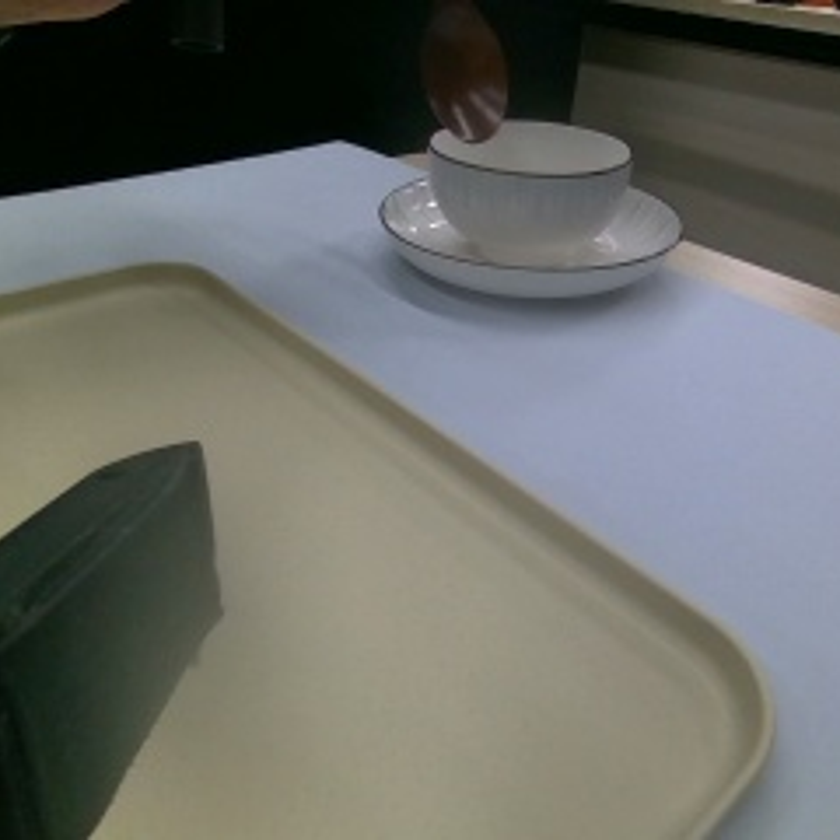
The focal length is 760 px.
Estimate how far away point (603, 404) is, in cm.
33.8
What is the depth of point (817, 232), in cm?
148.6
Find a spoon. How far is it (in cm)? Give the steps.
Pixel: (463, 61)
Edges: (421, 71), (505, 71)
Size in pixels = 505 - 421 = 84 px
Actual size ≈ 4.1 cm
Distance = focal length × actual size / size in pixels = 760 × 4.1 / 84 = 37.1 cm
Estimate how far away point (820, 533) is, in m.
0.273
